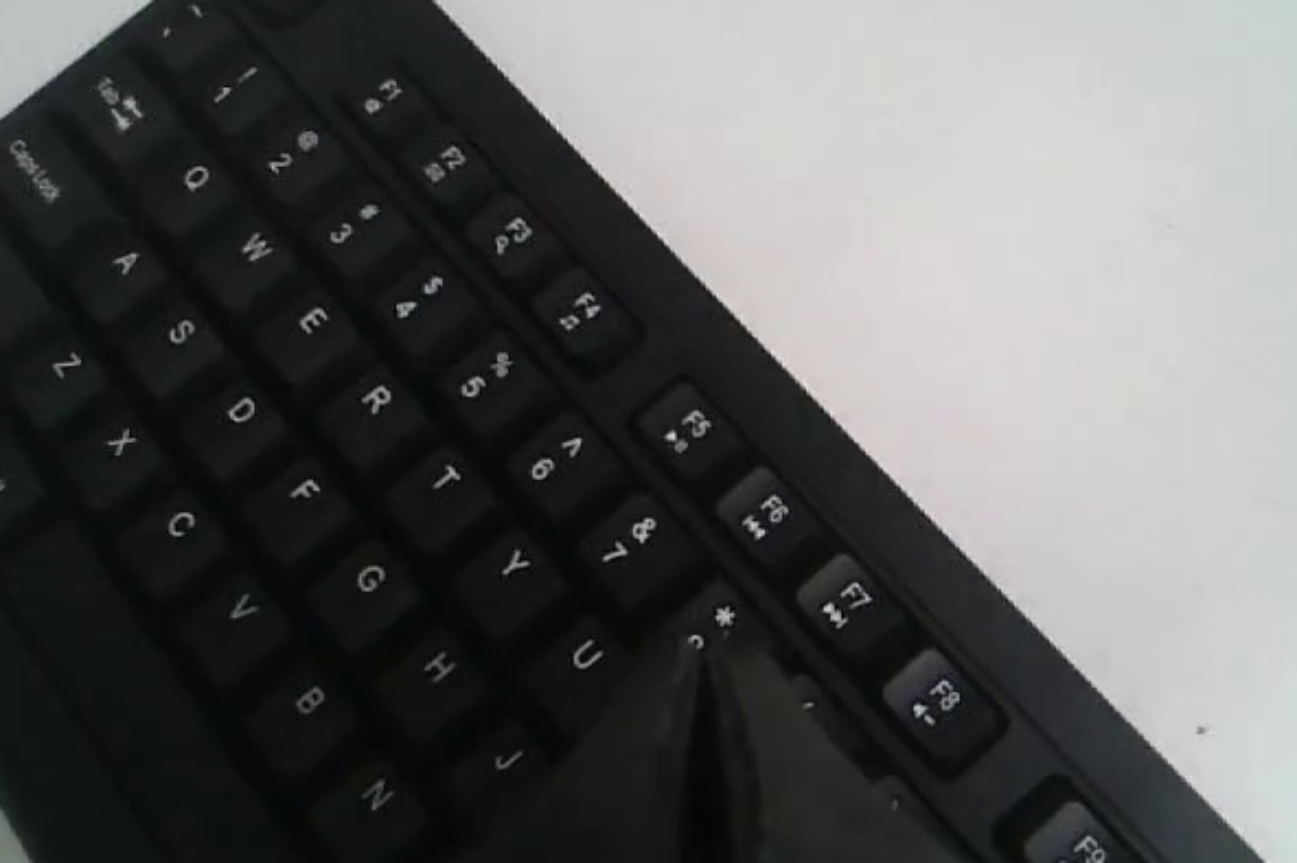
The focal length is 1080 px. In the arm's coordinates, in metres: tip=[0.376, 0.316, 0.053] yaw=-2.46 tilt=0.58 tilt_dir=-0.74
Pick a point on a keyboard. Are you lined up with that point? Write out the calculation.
Keyboard: at (377, 434)
Going straight down, the gripper lands at: (718, 753)
Offset right in the picture ≈ -0.057 m
Offset up in the picture ≈ 0.050 m
Picture right, in the arm's axes = (cos(yaw), sin(yaw)) = (cos(-2.46), sin(-2.46)) = (-0.777, -0.630)
Picture up, in the arm's axes = (-sin(yaw), cos(yaw)) = (0.630, -0.777)
Move = offset right × picture right + offset up × picture up = -0.057 × (-0.777, -0.630) + 0.050 × (0.630, -0.777) = (0.076, -0.003) m
Target = tip + move = (0.376, 0.316) + (0.076, -0.003) = (0.452, 0.313) m
Distance to move = √(0.076² + (-0.003)²) = 0.076 m
Lined up (within 0.02 m)? 0.076 ≥ 0.02, so no
